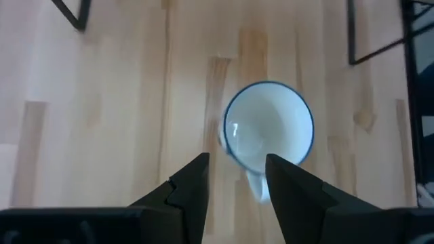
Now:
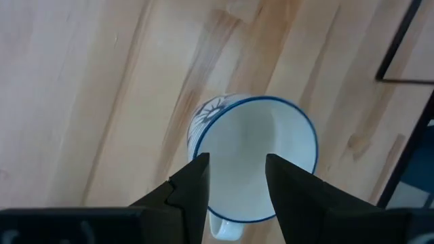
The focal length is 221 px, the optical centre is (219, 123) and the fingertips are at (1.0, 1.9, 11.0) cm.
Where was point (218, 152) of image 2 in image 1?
[246, 150]
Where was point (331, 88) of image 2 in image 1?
[316, 83]
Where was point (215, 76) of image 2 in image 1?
[226, 102]
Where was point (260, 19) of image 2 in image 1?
[243, 53]
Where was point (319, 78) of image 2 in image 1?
[304, 79]
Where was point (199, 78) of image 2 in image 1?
[214, 108]
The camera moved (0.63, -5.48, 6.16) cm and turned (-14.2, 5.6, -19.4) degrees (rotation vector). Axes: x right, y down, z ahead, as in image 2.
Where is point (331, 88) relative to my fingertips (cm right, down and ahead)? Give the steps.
In image 1: (316, 83)
Lens distortion: small
Without the rotation = (316, 83) rotated by (14.2, -5.6, 19.4) degrees = (313, 59)
Shift in y = 59 - 88 = -29 px
Pixels from centre = 59 - 123 = -64 px
Depth = (focal length * move down - pixels from centre * move ahead) / shift = (221 * (-5.48) - (-64) * 6.16) / (-29) = (-1211.08 - (-394.24)) / (-29) = -816.84 / (-29) = 28.2 cm
Right of the camera: about 14.5 cm
Down from the camera: about -4.6 cm
From the fingertips = (right, down, depth) - fingertips = (14.5, -4.6, 28.2) - (1.0, 1.9, 11.0) = (13.5, -6.5, 17.2) cm
Would closing now pinch that exact spot? no
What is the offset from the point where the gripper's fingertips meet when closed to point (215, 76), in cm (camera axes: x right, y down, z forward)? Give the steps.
In image 1: (226, 102)
Lens distortion: small
Without the rotation = (226, 102) rotated by (14.2, -5.6, 19.4) degrees = (221, 45)
Shift in y = 45 - 76 = -31 px
Pixels from centre = 45 - 123 = -78 px
Depth = (focal length * move down - pixels from centre * move ahead) / shift = (221 * (-5.48) - (-78) * 6.16) / (-31) = (-1211.08 - (-480.48)) / (-31) = -730.6 / (-31) = 23.6 cm
Right of the camera: about -0.3 cm
Down from the camera: about -5.1 cm
From the fingertips = (right, down, depth) - fingertips = (-0.3, -5.1, 23.6) - (1.0, 1.9, 11.0) = (-1.3, -7.0, 12.6) cm
Would closing now pinch that exact spot? no
